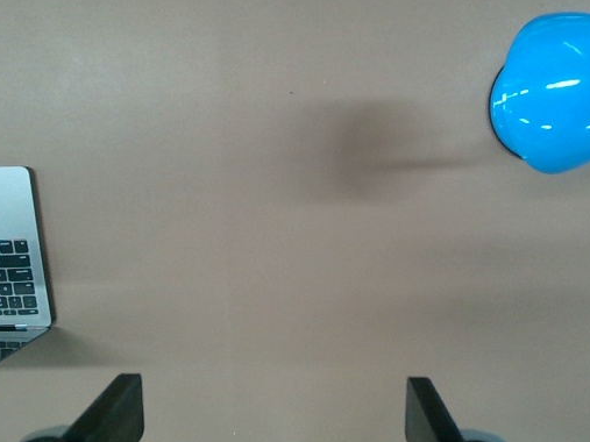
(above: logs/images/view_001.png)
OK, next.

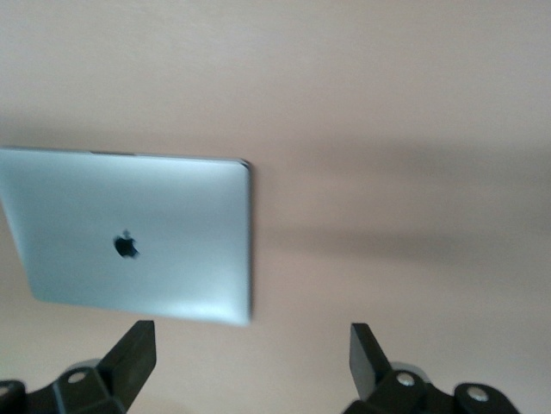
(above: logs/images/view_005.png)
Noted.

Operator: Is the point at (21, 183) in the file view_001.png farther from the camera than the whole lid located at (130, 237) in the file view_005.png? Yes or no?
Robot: Yes
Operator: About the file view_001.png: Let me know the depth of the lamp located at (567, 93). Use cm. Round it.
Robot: 31
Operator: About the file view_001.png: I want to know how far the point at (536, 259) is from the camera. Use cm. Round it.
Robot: 57
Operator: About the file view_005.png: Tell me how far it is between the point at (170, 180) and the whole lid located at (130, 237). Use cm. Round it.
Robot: 9
